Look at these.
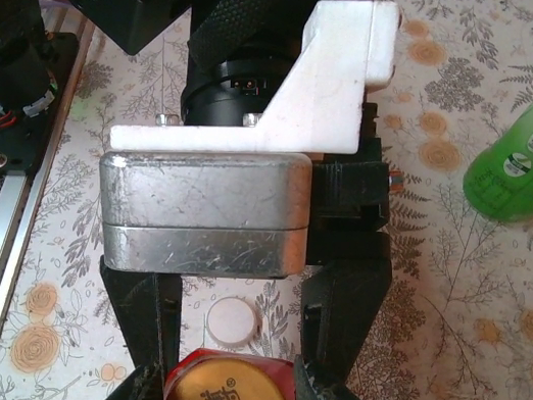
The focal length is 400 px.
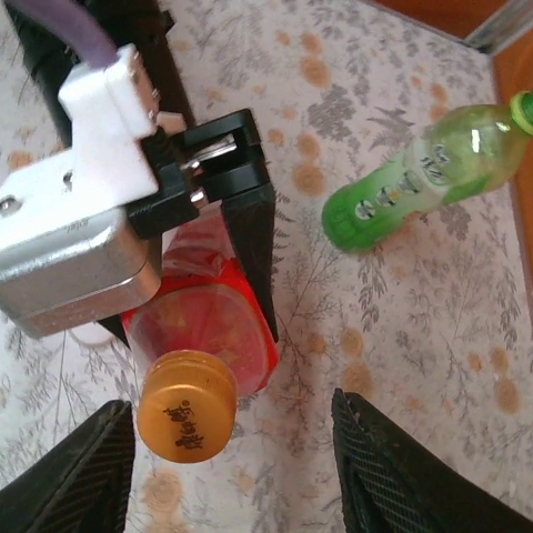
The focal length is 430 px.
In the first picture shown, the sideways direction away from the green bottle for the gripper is left.
